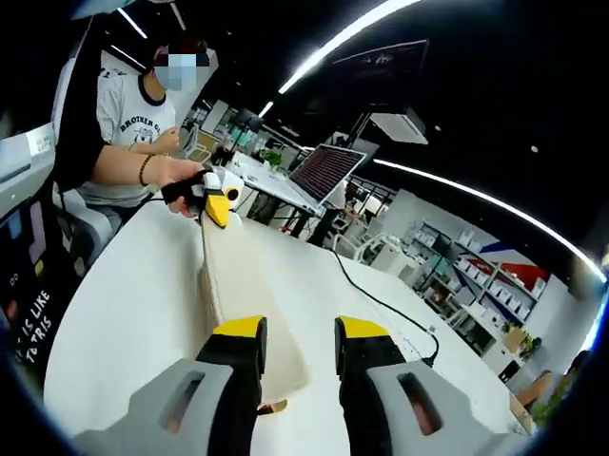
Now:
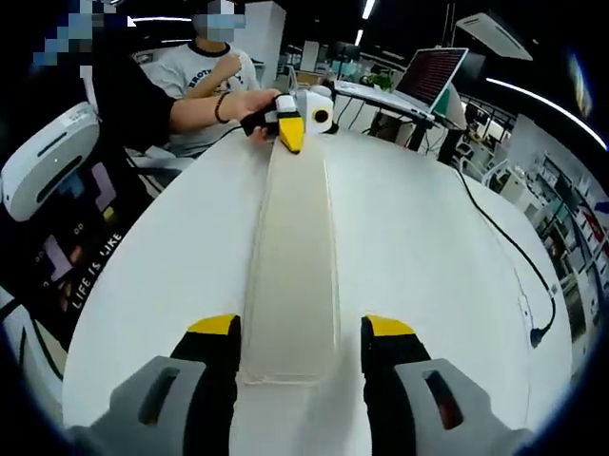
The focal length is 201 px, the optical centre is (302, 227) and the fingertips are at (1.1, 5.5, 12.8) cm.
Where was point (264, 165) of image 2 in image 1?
[185, 236]
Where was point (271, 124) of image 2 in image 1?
[197, 198]
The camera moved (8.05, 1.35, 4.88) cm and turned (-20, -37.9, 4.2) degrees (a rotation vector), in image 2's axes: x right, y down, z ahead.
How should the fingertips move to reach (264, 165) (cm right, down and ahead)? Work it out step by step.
In image 1: (185, 236)
Lens distortion: too large to triangulate
Depth ~ 27.5 cm
Right of the camera ~ -5.6 cm
Down from the camera ~ -8.9 cm
From the fingertips = (right, down, depth) - fingertips = (-5.6, -8.9, 27.5) - (1.1, 5.5, 12.8) = (-6.7, -14.4, 14.7) cm
Between the fingers? no
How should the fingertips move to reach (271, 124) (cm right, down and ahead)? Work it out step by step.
In image 1: (197, 198)
Lens distortion: too large to triangulate
Depth ~ 25.7 cm
Right of the camera ~ -4.4 cm
Down from the camera ~ -14.7 cm
From the fingertips = (right, down, depth) - fingertips = (-4.4, -14.7, 25.7) - (1.1, 5.5, 12.8) = (-5.5, -20.2, 12.9) cm
Between the fingers? no
